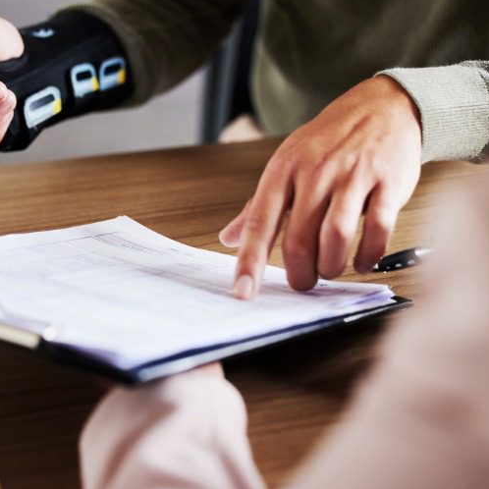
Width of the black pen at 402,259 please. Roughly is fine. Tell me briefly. 1 cm or so.
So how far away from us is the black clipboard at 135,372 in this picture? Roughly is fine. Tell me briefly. I'd say 73 cm.
